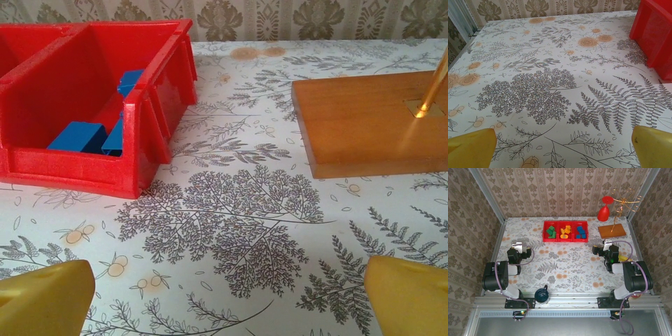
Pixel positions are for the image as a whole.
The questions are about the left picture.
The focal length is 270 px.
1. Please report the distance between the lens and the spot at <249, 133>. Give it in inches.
10.4 inches, roughly.
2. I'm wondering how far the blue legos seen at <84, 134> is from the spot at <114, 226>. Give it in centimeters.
8.4 centimeters
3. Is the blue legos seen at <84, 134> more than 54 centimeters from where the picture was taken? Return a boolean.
false
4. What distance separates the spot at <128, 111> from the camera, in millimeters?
180 millimeters from the camera.
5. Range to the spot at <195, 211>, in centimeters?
It's 21.0 centimeters away.
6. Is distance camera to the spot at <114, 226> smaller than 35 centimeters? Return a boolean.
true
